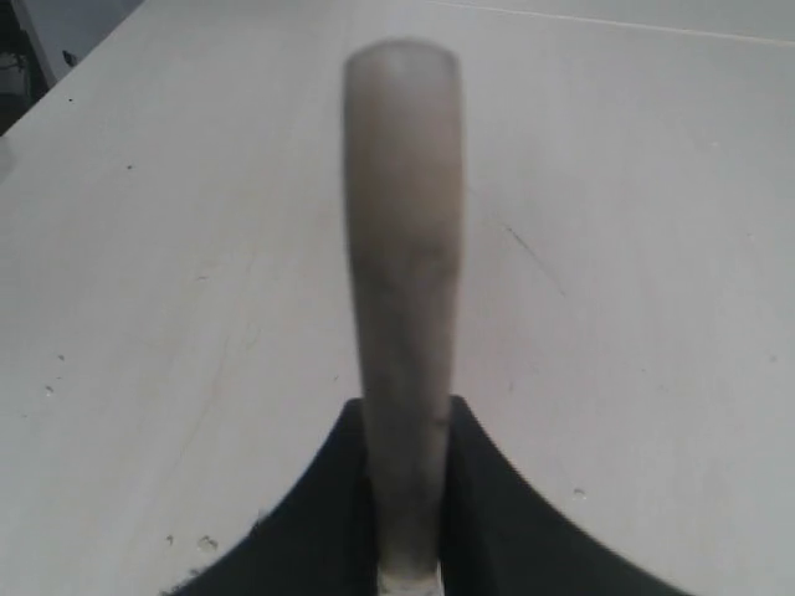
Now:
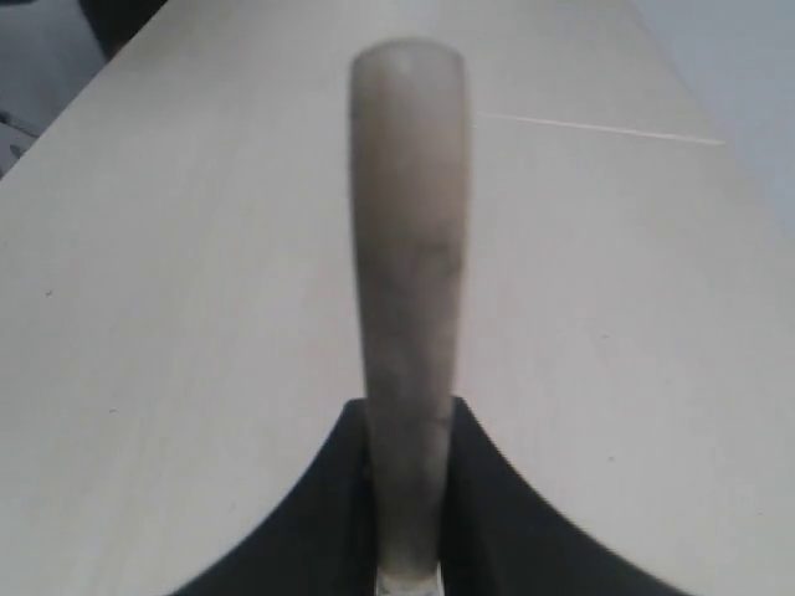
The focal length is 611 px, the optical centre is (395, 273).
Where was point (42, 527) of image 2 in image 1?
[126, 386]
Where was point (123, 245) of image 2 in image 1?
[204, 124]
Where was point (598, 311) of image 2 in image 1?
[738, 204]
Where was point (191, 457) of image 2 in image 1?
[286, 327]
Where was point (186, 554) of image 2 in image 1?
[285, 421]
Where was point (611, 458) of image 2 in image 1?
[771, 354]
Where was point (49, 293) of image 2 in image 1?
[128, 165]
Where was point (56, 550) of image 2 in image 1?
[141, 410]
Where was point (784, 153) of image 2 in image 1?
out of view
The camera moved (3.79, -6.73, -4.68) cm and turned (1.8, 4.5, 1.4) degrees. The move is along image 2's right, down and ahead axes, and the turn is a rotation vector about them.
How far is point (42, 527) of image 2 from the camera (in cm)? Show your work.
Match in image 1: (126, 386)
Lens distortion: small
Corrected for the turn = (126, 386) rotated by (-1.8, -4.5, -1.4) degrees = (68, 418)
Parallax in y = 418 - 527 = -109 px
Pixels from centre = 418 - 273 = 145 px
Depth = (focal length * move down - pixels from centre * move ahead) / parallax = (611 * (-6.73) - 145 * (-4.68)) / (-109) = (-4112.03 - (-678.6)) / (-109) = -3433.43 / (-109) = 31.5 cm
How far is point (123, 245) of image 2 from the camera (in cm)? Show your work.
Match in image 1: (204, 124)
Lens distortion: small
Corrected for the turn = (204, 124) rotated by (-1.8, -4.5, -1.4) degrees = (148, 146)
Parallax in y = 146 - 245 = -99 px
Pixels from centre = 146 - 273 = -127 px
Depth = (focal length * move down - pixels from centre * move ahead) / parallax = (611 * (-6.73) - (-127) * (-4.68)) / (-99) = (-4112.03 - 594.36) / (-99) = -4706.39 / (-99) = 47.5 cm
